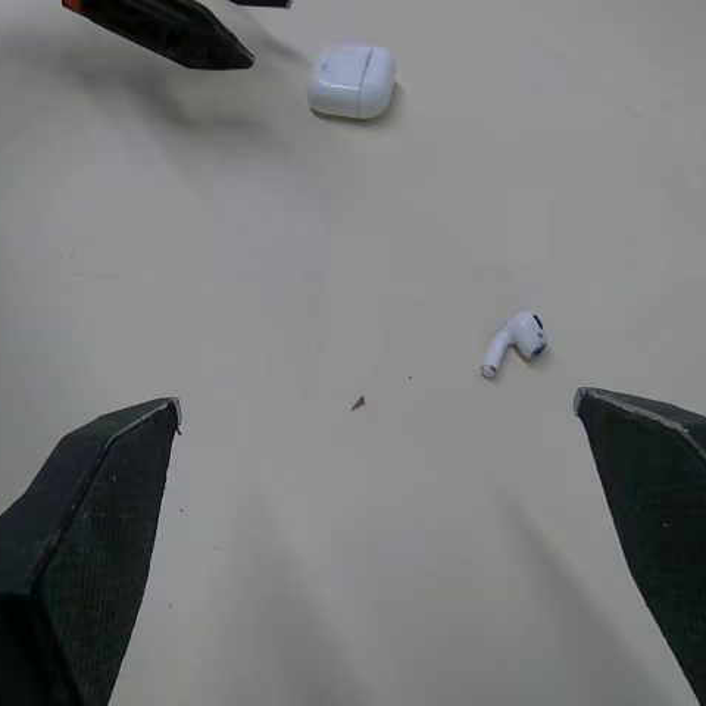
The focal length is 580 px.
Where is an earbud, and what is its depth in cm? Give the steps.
Pixel: (522, 331)
Edge pixels: (485, 355), (542, 327)
Size in pixels = √((542 − 485)² + (355 − 327)²) = 64 px
True size ≈ 2.2 cm
Distance from the camera = focal length × true size / size in pixels = 580 × 2.2 / 64 = 19.9 cm
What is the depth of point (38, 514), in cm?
6.4
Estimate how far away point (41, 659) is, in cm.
5.9
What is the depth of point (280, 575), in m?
0.150
